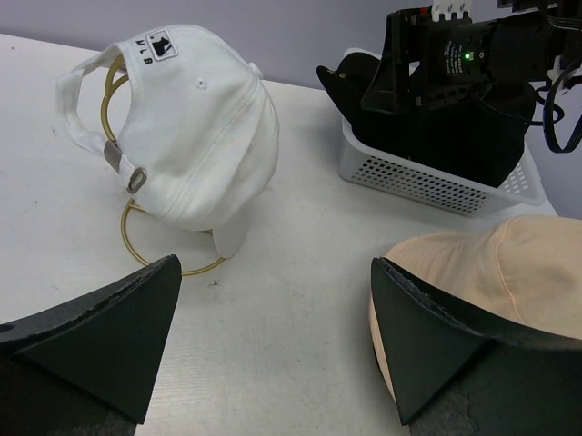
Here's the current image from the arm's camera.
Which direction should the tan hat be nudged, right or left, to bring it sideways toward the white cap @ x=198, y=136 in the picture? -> Left
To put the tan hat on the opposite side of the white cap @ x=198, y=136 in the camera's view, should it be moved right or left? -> Left
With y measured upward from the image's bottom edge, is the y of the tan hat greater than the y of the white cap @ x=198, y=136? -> No
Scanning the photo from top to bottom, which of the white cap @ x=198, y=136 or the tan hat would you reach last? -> The tan hat
